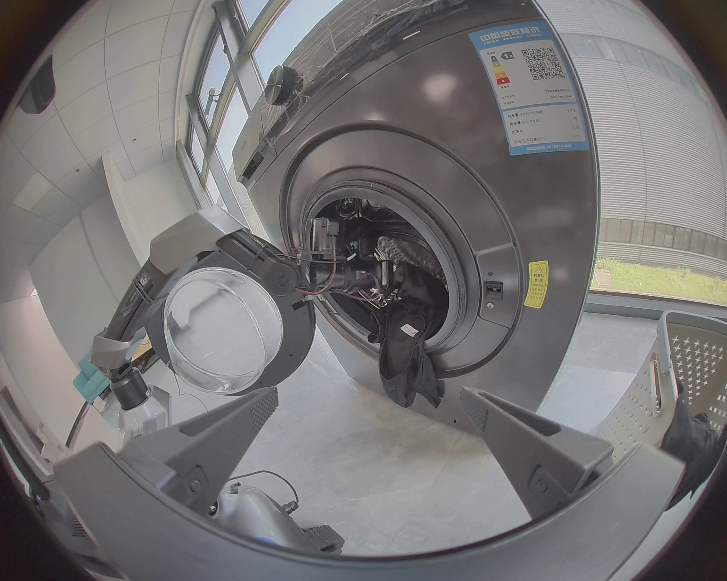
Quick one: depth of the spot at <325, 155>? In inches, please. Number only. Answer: 8.9
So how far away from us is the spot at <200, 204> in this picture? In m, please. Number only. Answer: 2.619
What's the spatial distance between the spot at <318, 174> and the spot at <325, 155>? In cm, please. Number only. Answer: 3.5
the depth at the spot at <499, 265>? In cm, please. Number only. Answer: 17.7
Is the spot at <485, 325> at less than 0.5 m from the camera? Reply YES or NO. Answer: YES.
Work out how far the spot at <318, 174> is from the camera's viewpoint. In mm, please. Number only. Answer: 257
